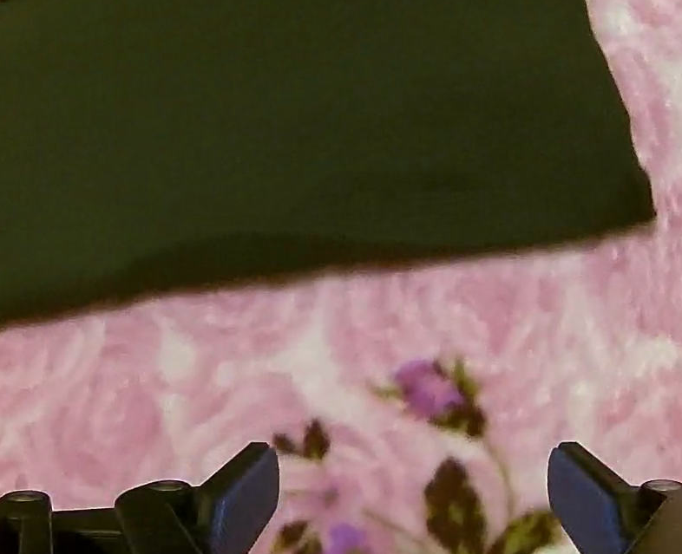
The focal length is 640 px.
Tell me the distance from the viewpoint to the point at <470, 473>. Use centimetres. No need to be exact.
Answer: 29
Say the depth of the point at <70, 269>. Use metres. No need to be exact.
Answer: 0.37
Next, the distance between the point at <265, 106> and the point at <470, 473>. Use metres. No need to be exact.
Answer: 0.25
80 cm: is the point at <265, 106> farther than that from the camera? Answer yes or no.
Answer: No
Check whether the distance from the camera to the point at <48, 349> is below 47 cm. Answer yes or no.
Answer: Yes
